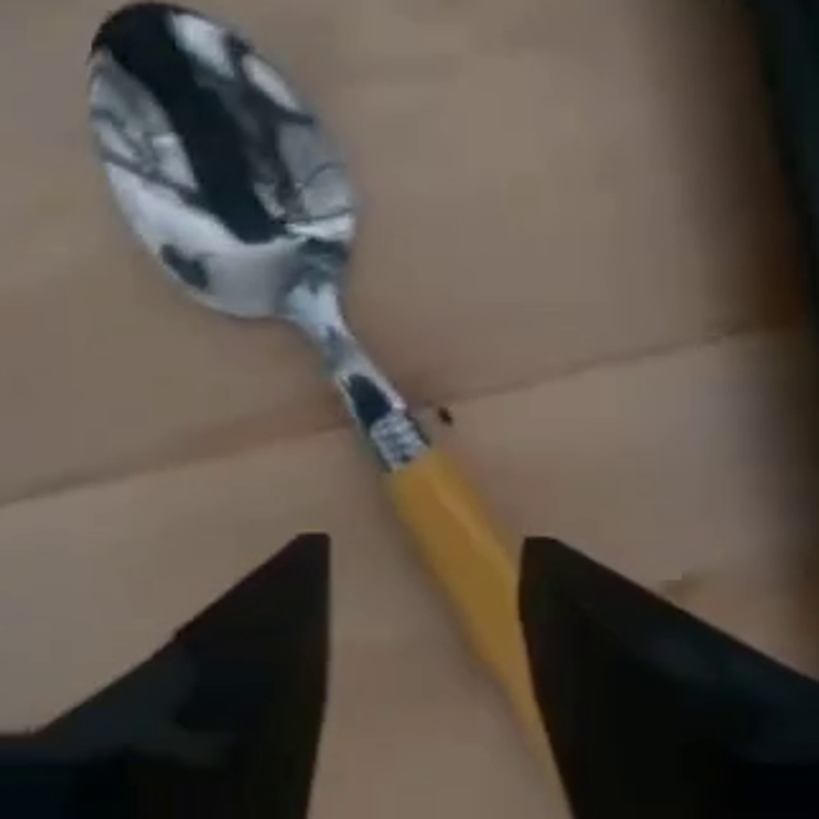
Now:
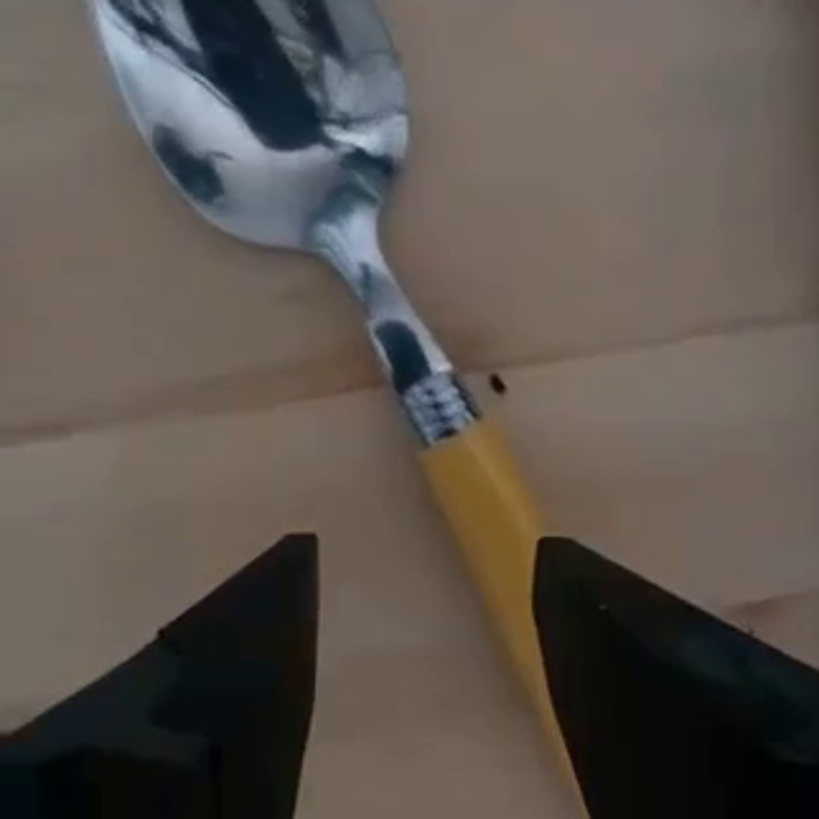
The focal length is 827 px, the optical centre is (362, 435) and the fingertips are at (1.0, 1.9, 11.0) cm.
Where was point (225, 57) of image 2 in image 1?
[209, 185]
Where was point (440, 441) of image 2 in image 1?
[400, 467]
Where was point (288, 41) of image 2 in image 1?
[254, 163]
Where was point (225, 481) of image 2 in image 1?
[224, 512]
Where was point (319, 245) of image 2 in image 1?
[289, 314]
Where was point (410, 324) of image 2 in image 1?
[369, 372]
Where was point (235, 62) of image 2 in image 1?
[215, 187]
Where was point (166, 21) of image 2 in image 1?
[166, 171]
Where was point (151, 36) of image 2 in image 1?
[154, 181]
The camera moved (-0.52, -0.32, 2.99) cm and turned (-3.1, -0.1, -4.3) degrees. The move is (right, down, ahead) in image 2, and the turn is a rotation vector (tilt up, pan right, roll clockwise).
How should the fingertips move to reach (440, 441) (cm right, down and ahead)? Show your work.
Match in image 1: (400, 467)
Lens distortion: small
Corrected for the turn = (400, 467) rotated by (3.1, 0.1, 4.3) degrees = (401, 425)
Parallax in x = 401 - 440 = -39 px
Pixels from centre = 401 - 362 = 39 px
Depth = (focal length × move right - pixels from centre × move ahead) / parallax = (827 × (-0.52) - 39 × 2.99) / (-39) = (-430.04 - 116.61) / (-39) = -546.65 / (-39) = 14.0 cm
Right of the camera = (x - centre x) × depth / focal length = (440 - 362) × 14.0 / 827 = 1.3 cm
Down from the camera = (y - centre y) × depth / focal length = (441 - 435) × 14.0 / 827 = 0.1 cm
From the fingertips = (right, down, depth) - fingertips = (1.3, 0.1, 14.0) - (1.0, 1.9, 11.0) = (0.3, -1.8, 3.0) cm
Between the fingers? no
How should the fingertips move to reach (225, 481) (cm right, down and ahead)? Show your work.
Match in image 1: (224, 512)
Lens distortion: small
Corrected for the turn = (224, 512) rotated by (3.1, 0.1, 4.3) degrees = (222, 457)
Parallax in y = 457 - 481 = -24 px
Pixels from centre = 457 - 435 = 22 px
Depth = (focal length × move down - pixels from centre × move ahead) / parallax = (827 × (-0.32) - 22 × 2.99) / (-24) = (-264.64 - 65.78) / (-24) = -330.42 / (-24) = 13.8 cm
Right of the camera = (x - centre x) × depth / focal length = (225 - 362) × 13.8 / 827 = -2.3 cm
Down from the camera = (y - centre y) × depth / focal length = (481 - 435) × 13.8 / 827 = 0.8 cm
From the fingertips = (right, down, depth) - fingertips = (-2.3, 0.8, 13.8) - (1.0, 1.9, 11.0) = (-3.3, -1.1, 2.8) cm
Between the fingers? no
